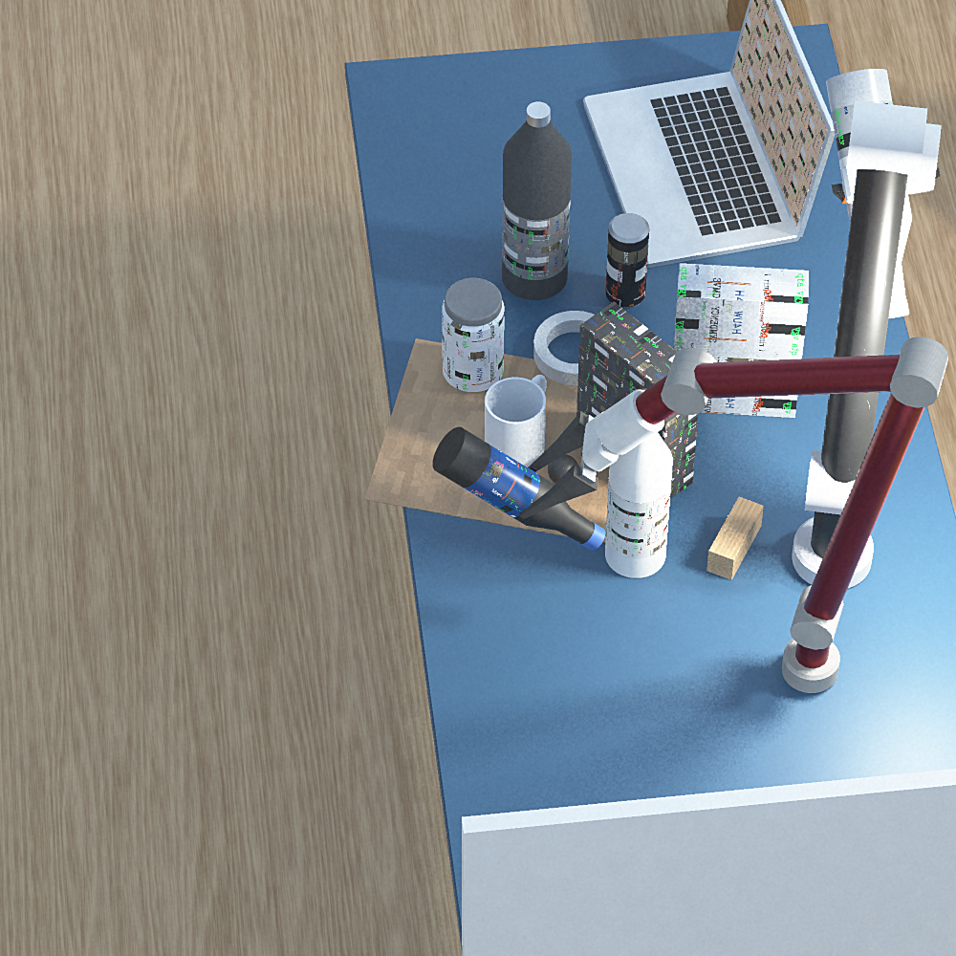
distance the laptop at (x=721, y=147) to the box at (x=743, y=323) (feet): 1.6
nearer item, the block at (x=734, y=538) vs the spot at pixel (x=922, y=327): block at (x=734, y=538)
the jar at (x=472, y=335) range from camera (feet): 14.4
lens-to-laptop at (x=721, y=147) distance (feet): 15.6
nearest to cam (the spot at pixel (x=562, y=324)|the spot at pixel (x=380, y=9)): spot at pixel (x=562, y=324)
the box at (x=743, y=323) z-depth (feet): 14.2
the spot at pixel (x=812, y=527) distance to camera (feet): 14.1
viewer distance to the spot at pixel (x=801, y=352) (feet): 14.3
